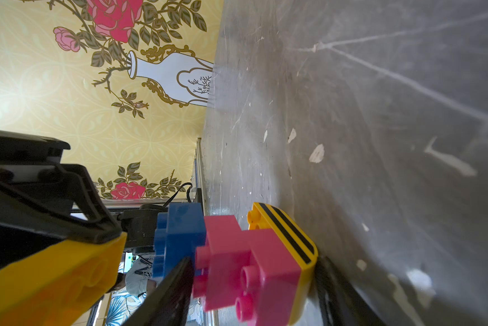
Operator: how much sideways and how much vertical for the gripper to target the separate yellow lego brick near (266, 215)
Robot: 0.007 m to the right, 0.015 m up
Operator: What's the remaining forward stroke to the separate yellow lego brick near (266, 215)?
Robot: about 0.018 m
